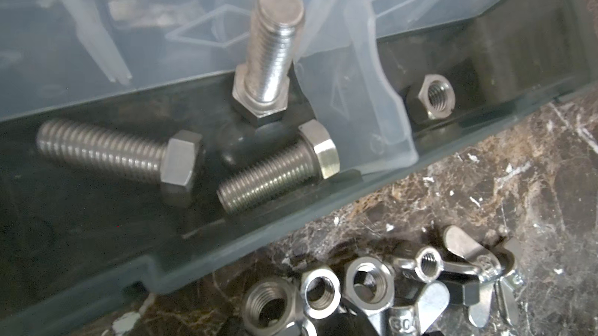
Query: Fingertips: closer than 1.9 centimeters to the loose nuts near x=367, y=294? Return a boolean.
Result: false
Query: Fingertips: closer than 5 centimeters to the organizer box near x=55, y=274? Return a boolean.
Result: false
